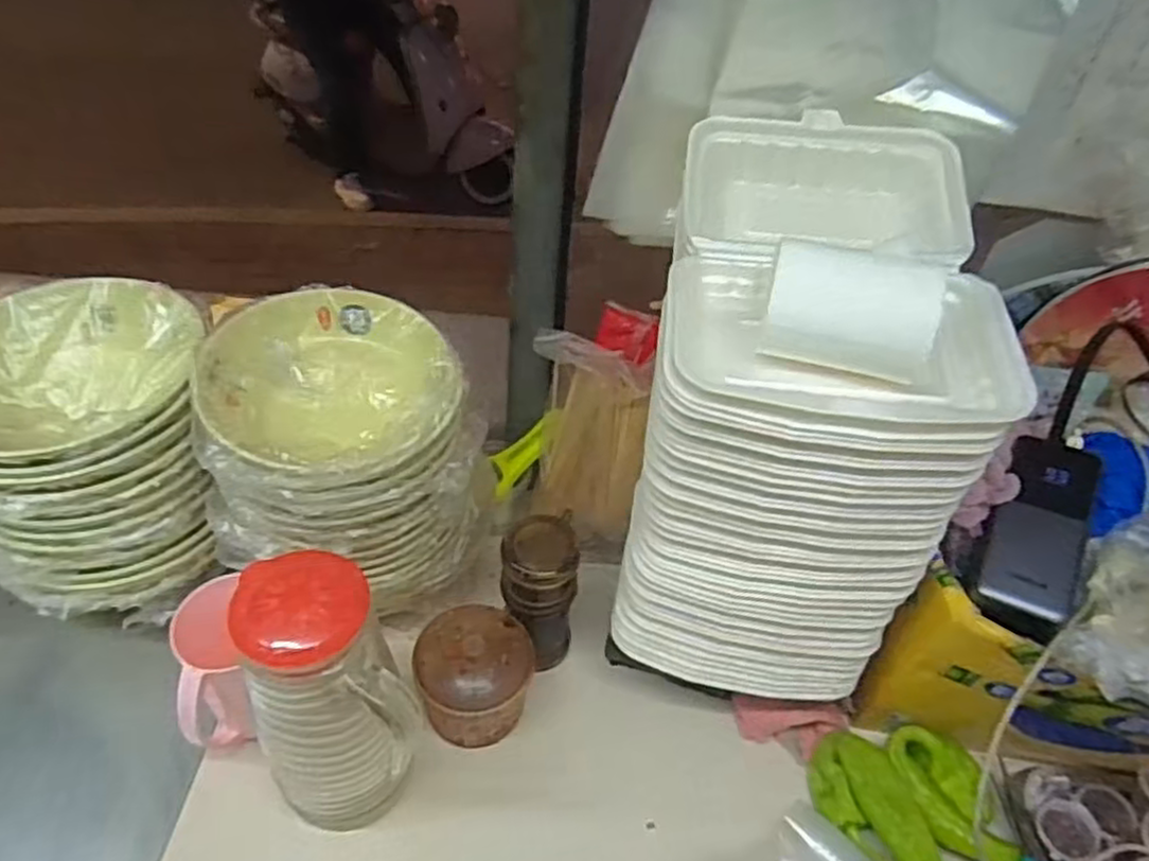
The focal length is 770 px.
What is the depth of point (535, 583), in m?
0.59
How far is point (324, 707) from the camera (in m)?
0.45
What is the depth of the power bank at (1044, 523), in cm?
50.3
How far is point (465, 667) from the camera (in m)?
0.56
